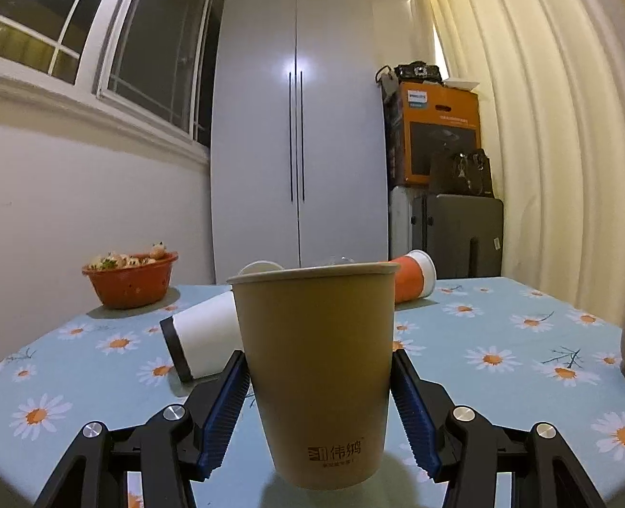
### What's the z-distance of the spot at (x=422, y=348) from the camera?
266 mm

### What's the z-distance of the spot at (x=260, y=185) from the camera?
1633 mm

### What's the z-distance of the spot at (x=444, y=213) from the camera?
1128 mm

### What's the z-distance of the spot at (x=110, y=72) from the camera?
707 mm

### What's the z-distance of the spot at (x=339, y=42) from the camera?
1514 mm

